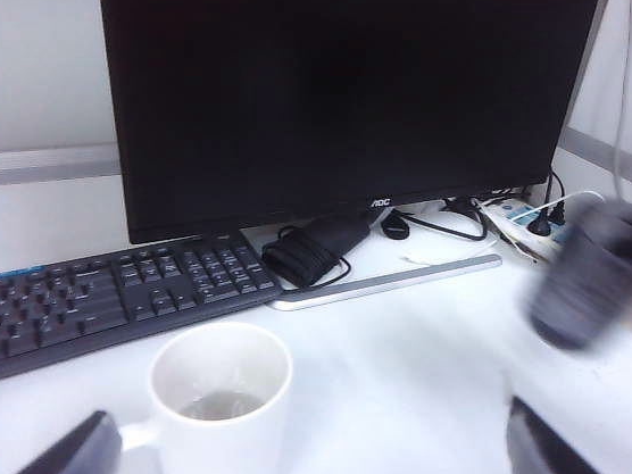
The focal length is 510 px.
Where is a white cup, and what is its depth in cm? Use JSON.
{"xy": [238, 359], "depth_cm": 35.3}
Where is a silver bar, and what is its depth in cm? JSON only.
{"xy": [291, 302], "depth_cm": 55.1}
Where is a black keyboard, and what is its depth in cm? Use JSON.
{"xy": [53, 314], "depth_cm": 47.1}
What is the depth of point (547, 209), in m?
0.834
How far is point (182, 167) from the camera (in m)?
0.473
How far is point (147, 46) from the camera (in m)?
0.415
